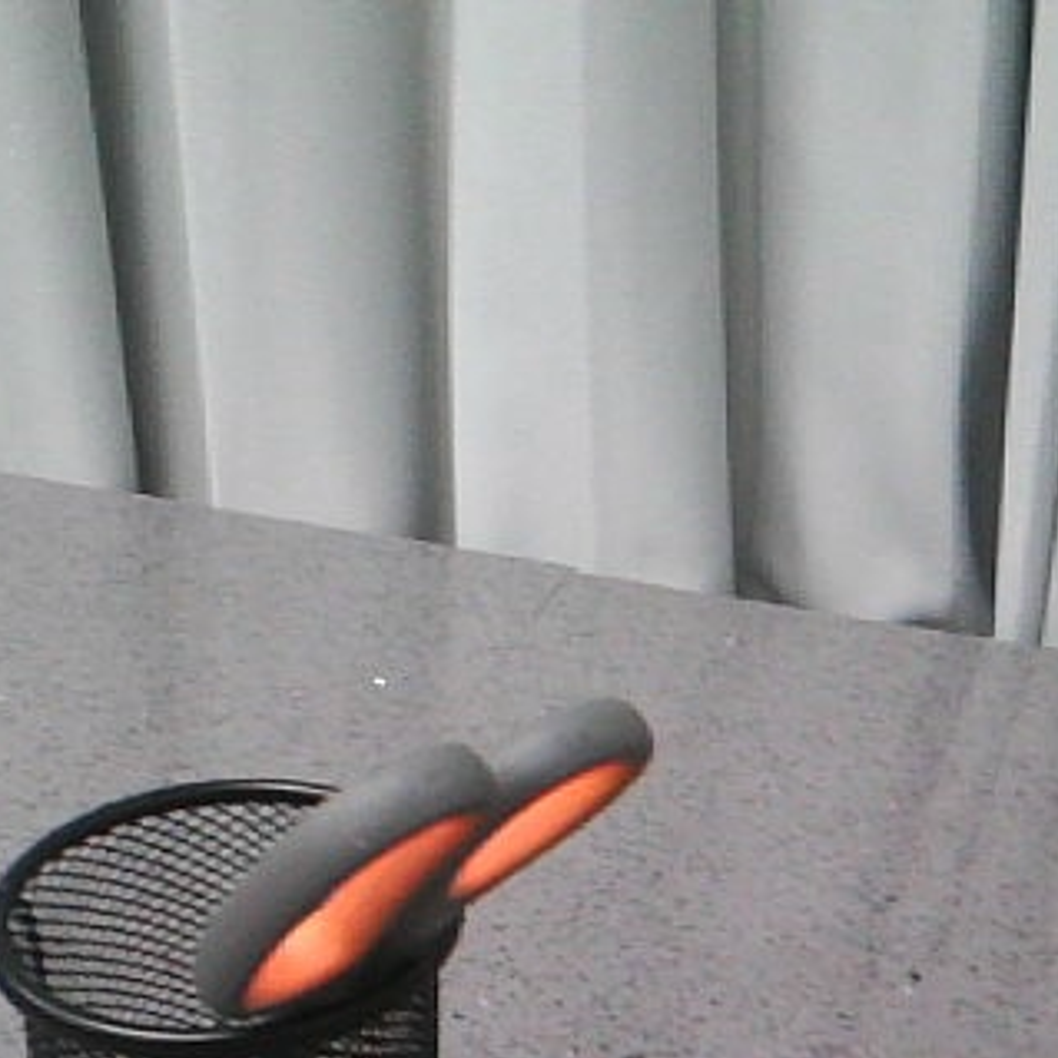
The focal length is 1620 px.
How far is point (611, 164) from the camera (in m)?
0.639
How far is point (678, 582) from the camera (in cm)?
73.0
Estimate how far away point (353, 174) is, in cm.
68.5
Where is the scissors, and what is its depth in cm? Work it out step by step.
Position in the image: (369, 877)
Edge pixels: (204, 1001), (604, 700)
Span in the image = √((604 − 204)² + (1001 − 700)²) = 501 px
Actual span ≈ 7.9 cm
Depth = focal length × actual span / span in the image = 1620 × 7.9 / 501 = 25.5 cm
